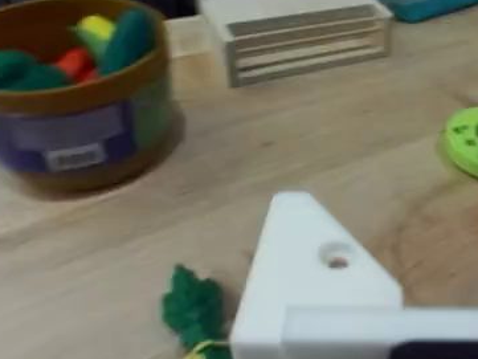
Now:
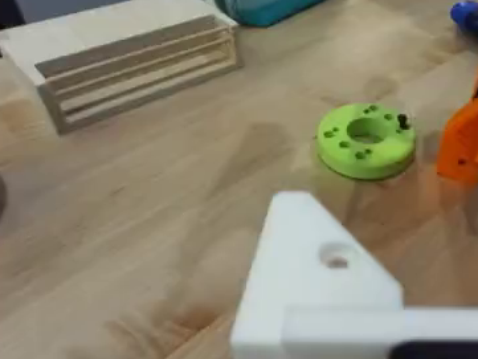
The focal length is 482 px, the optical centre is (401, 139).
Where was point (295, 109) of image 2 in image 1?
[429, 102]
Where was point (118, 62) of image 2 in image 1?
[287, 34]
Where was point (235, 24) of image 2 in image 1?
[390, 16]
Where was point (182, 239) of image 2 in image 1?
[315, 195]
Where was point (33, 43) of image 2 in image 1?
[228, 6]
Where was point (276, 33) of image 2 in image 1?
[421, 30]
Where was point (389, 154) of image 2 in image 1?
out of view
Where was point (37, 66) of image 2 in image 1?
[228, 26]
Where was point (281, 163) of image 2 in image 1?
[409, 148]
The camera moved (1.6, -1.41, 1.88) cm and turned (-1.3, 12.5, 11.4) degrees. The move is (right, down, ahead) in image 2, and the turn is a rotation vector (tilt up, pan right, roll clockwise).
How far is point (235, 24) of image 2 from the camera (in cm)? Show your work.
Match in image 1: (390, 16)
Lens distortion: small
With the camera's turn undone = (390, 16) rotated by (1.3, -12.5, -11.4) degrees = (256, 15)
Disparity in x = 256 - 235 = 21 px
Pixels from centre = 256 - 401 = -145 px
Depth = (focal length * move right - pixels from centre * move ahead) / disparity = (482 * 1.6 - (-145) * 1.88) / 21 = (771.2 - (-272.6)) / 21 = 1043.8 / 21 = 49.7 cm
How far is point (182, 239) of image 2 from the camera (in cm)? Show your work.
Match in image 1: (315, 195)
Lens distortion: small
With the camera's turn undone = (315, 195) rotated by (1.3, -12.5, -11.4) degrees = (214, 215)
Disparity in x = 214 - 182 = 32 px
Pixels from centre = 214 - 401 = -187 px
Depth = (focal length * move right - pixels from centre * move ahead) / disparity = (482 * 1.6 - (-187) * 1.88) / 32 = (771.2 - (-351.56)) / 32 = 1122.76 / 32 = 35.1 cm
